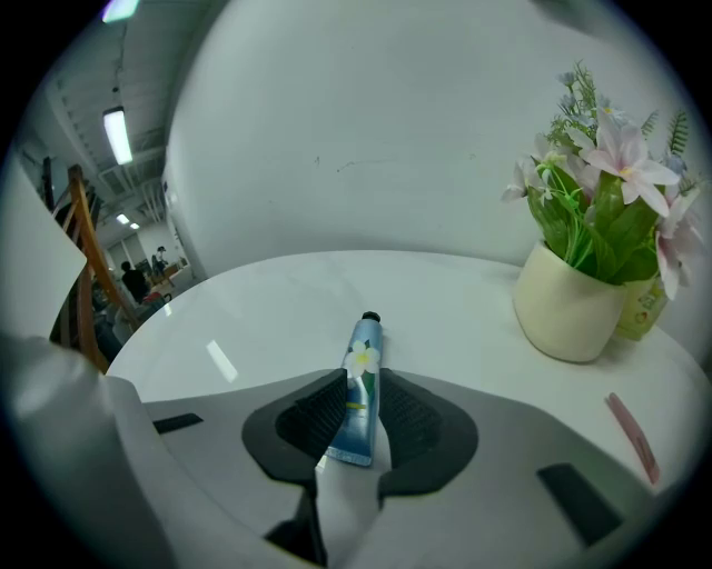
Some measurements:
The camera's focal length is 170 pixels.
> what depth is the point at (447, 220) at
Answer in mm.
276 millimetres
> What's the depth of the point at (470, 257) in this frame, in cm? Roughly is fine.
28 centimetres
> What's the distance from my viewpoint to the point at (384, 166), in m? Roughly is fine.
0.28 metres
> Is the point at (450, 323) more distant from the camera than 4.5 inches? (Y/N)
Y
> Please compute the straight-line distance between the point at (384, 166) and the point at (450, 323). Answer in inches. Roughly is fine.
12 inches
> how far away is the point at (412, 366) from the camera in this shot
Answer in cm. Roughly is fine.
13 centimetres
